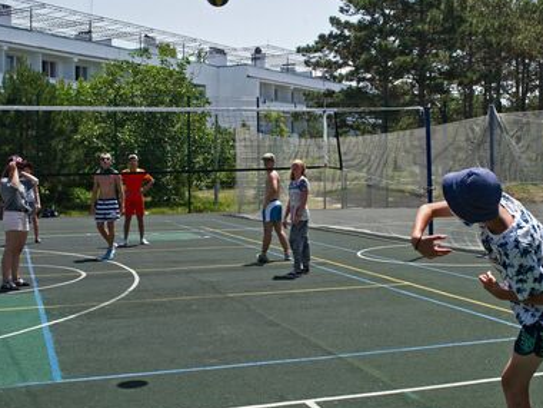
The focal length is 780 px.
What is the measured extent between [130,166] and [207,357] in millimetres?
9627

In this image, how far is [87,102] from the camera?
35938 millimetres

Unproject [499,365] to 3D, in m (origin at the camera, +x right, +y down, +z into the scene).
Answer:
(1.88, 1.33, 6.35)

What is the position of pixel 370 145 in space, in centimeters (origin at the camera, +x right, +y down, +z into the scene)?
(363, -214, 2822)

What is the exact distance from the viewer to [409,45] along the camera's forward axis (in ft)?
136

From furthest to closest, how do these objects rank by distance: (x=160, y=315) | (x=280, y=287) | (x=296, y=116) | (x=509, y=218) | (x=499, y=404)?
(x=296, y=116)
(x=280, y=287)
(x=160, y=315)
(x=499, y=404)
(x=509, y=218)

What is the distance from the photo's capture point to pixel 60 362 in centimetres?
669

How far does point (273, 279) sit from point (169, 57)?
27783 mm

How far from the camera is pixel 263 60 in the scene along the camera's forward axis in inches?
2613

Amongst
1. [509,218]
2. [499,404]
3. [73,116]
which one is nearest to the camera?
[509,218]

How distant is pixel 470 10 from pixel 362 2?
6.67 m

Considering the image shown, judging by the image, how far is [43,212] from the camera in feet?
89.7

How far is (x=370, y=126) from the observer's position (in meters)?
49.0

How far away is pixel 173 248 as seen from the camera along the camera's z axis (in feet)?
52.8

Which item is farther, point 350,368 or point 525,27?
point 525,27

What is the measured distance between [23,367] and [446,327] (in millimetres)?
4079

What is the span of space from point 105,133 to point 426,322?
24.0 m

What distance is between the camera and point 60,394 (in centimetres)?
576

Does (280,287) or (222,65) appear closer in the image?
(280,287)

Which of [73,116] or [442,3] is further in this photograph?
[442,3]

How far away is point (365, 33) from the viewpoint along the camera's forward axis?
4272 centimetres

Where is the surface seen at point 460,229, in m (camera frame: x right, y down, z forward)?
(4.49, 0.61, 18.28)

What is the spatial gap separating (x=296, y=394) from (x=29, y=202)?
7.96m
